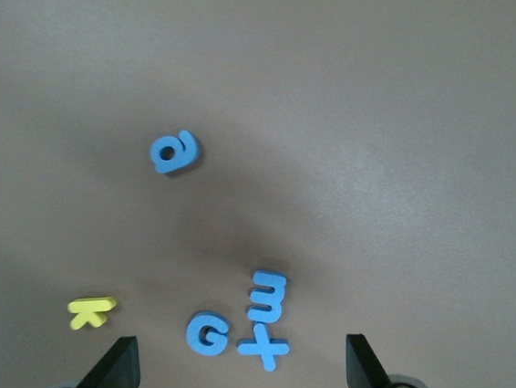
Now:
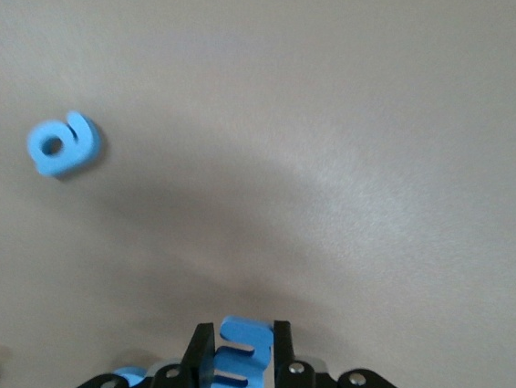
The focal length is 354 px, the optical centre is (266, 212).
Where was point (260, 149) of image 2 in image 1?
[313, 163]
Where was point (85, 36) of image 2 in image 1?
[193, 76]
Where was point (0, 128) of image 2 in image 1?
[130, 138]
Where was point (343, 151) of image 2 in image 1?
[373, 168]
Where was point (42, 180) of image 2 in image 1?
[157, 176]
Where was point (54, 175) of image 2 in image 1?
[165, 173]
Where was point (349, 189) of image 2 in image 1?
[376, 196]
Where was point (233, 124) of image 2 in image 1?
[295, 144]
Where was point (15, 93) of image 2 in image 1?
[142, 114]
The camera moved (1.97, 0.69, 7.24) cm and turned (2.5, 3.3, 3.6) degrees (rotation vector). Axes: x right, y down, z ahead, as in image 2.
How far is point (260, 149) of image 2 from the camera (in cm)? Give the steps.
Match in image 1: (313, 163)
Lens distortion: small
With the camera's turn undone = (313, 163) rotated by (-2.5, -3.3, -3.6) degrees = (290, 177)
Disparity in x = 290 − 260 = 30 px
Pixels from centre = 290 − 266 = 24 px
Depth = (focal length × move right − pixels from centre × move ahead) / disparity = (354 × 1.97 − 24 × 7.24) / 30 = (697.38 − 173.76) / 30 = 523.62 / 30 = 17.5 cm
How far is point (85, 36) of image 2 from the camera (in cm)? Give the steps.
Match in image 1: (193, 76)
Lens distortion: small
With the camera's turn undone = (193, 76) rotated by (-2.5, -3.3, -3.6) degrees = (165, 97)
Disparity in x = 165 − 85 = 80 px
Pixels from centre = 165 − 266 = -101 px
Depth = (focal length × move right − pixels from centre × move ahead) / disparity = (354 × 1.97 − (-101) × 7.24) / 80 = (697.38 − (-731.24)) / 80 = 1428.62 / 80 = 17.9 cm
